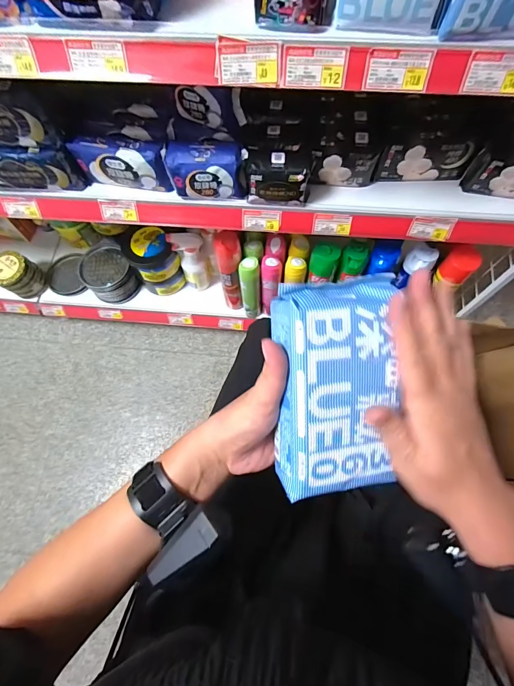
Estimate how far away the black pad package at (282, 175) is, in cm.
61.2
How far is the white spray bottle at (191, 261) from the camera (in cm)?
94.0
